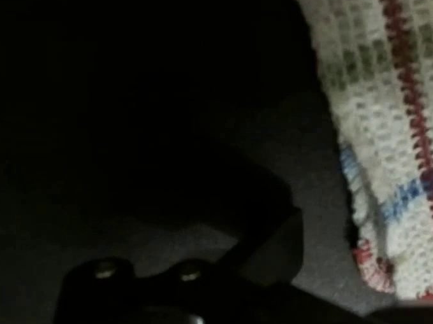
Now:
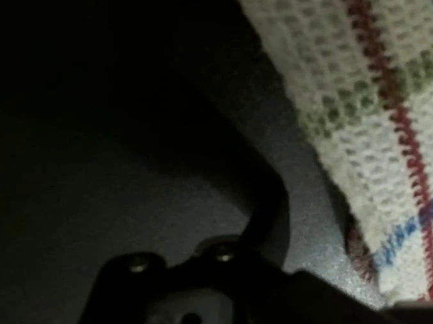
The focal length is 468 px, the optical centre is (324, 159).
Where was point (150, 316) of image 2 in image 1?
on the gripper
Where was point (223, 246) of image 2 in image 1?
on the gripper
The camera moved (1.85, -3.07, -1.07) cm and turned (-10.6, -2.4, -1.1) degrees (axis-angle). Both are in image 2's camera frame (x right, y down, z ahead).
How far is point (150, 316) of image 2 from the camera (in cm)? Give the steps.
In image 1: it moves with the camera, so can't triangulate
Estimated depth ~ 9.3 cm
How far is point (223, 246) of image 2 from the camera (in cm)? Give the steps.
In image 1: it moves with the camera, so can't triangulate
Estimated depth ~ 11.5 cm
